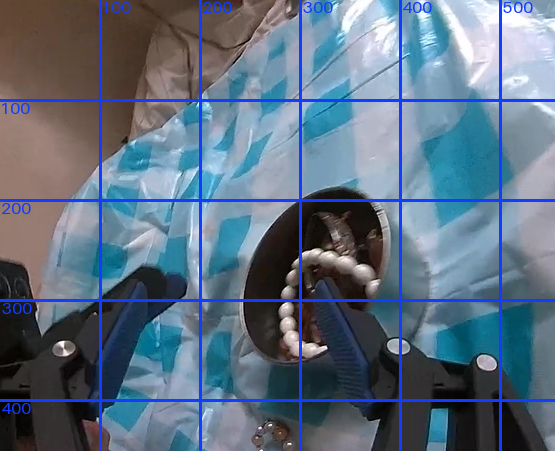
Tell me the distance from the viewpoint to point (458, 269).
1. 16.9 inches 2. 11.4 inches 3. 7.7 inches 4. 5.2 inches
4

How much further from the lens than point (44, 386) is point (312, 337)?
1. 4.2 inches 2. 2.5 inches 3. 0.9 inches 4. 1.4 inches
1

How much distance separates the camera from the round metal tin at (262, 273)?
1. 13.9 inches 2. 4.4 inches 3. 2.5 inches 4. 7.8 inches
4

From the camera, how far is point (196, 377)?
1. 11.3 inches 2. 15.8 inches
1

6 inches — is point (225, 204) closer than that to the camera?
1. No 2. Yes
1

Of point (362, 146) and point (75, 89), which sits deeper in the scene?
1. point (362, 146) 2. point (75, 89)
2

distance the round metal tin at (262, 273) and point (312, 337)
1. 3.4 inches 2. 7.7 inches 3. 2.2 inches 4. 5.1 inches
3

